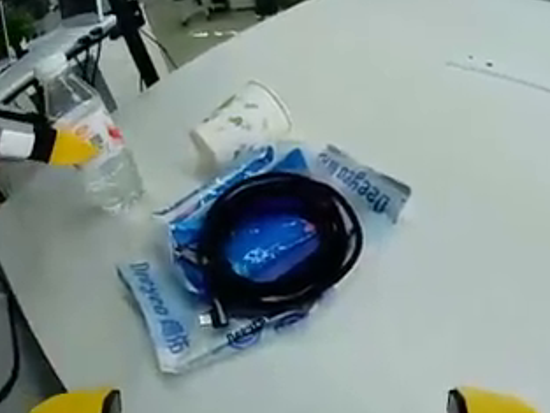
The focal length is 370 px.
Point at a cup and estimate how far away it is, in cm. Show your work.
Pixel: (253, 120)
Edges: (194, 143), (282, 103)
Apparent size = √((282 − 194)² + (143 − 103)²) = 97 px
True size ≈ 9.1 cm
Depth = focal length × true size ÷ apparent size = 370 × 9.1 ÷ 97 = 34.7 cm
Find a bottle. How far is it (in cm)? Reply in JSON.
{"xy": [113, 185], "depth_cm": 33.1}
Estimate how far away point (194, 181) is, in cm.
36.9
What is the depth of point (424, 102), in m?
0.383
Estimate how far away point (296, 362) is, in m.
0.218
